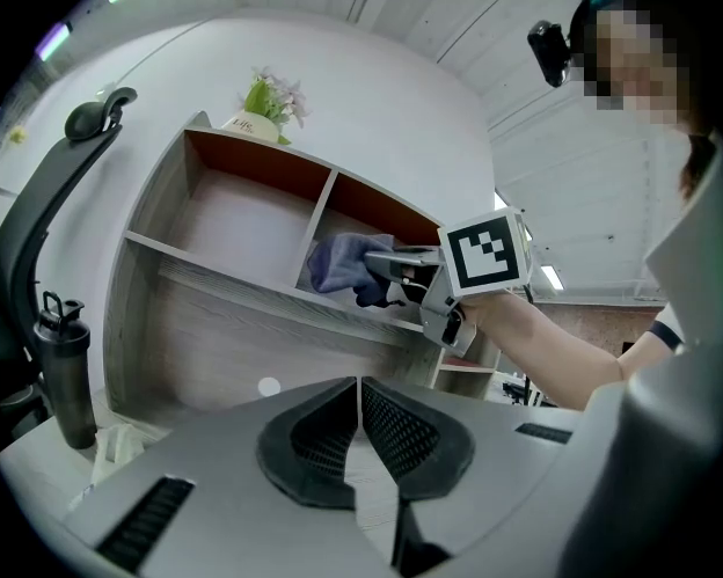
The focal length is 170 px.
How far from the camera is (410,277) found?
19.9 centimetres

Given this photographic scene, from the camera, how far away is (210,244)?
0.29m

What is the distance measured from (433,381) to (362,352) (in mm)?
174

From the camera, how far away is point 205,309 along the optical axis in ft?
0.94

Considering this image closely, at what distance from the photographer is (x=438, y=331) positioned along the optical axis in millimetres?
198

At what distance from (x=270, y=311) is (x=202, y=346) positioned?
0.18m

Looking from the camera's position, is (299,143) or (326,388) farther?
(299,143)

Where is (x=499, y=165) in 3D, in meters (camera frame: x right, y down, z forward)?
(1.493, -1.344, 1.363)

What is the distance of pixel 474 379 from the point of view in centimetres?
45.3

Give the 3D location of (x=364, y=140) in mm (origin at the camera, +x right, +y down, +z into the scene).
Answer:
(9, -424, 412)

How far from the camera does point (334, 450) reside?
0.07m

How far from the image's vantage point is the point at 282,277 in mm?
352

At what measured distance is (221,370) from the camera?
294mm

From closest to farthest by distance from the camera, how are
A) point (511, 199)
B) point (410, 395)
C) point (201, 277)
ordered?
point (410, 395), point (201, 277), point (511, 199)

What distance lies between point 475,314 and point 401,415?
15.5cm

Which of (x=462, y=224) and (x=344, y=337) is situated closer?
(x=462, y=224)

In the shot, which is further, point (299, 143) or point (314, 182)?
point (299, 143)

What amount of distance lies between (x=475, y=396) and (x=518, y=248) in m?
0.53

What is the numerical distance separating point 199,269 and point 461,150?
0.98 m

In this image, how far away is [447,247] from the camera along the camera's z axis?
0.14 m

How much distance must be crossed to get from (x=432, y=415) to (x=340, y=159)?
513 mm

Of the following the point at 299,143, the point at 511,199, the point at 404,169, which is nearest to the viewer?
the point at 299,143

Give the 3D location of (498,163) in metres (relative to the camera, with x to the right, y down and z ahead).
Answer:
(1.473, -1.350, 1.357)
